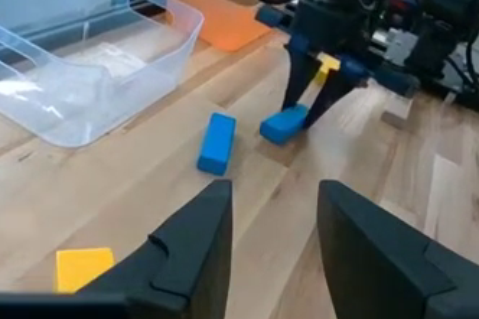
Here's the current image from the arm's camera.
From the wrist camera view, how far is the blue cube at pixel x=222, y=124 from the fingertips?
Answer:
13.2 in
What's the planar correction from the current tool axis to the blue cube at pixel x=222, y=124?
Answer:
left: 1.1 in / down: 3.8 in
